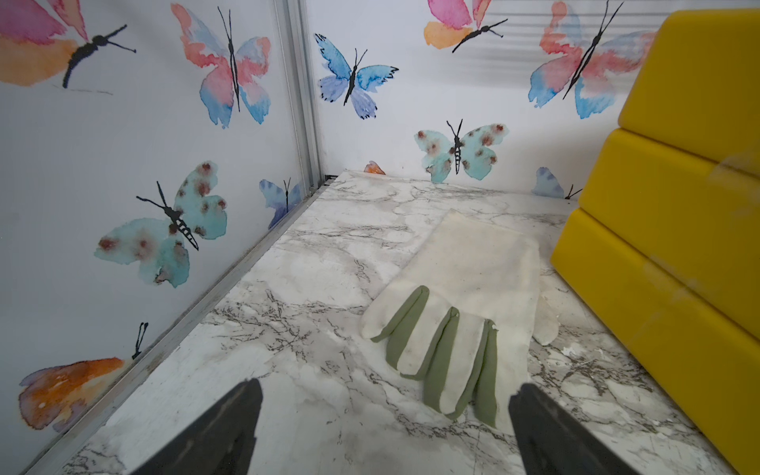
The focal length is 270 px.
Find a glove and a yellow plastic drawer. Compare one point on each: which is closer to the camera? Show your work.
Glove: at (455, 310), depth: about 25.8 cm
Yellow plastic drawer: at (677, 203), depth: about 18.3 cm
Compare the depths: 18.3 < 25.8
Closer: yellow plastic drawer
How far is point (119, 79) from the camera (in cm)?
23.8
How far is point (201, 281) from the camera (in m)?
0.342
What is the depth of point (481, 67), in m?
0.397
